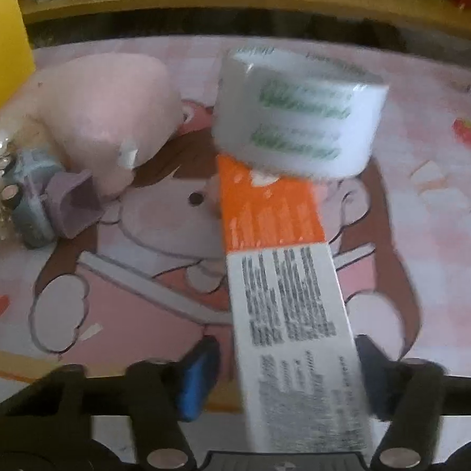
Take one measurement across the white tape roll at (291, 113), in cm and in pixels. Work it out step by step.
Actual size: about 7.5 cm
Edge pixels: (216, 100), (376, 128)
Size in pixels = sqrt((376 - 216)^2 + (128 - 100)^2) = 162 px
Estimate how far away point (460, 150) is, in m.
0.276
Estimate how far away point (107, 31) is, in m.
0.426
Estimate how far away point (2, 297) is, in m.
0.183
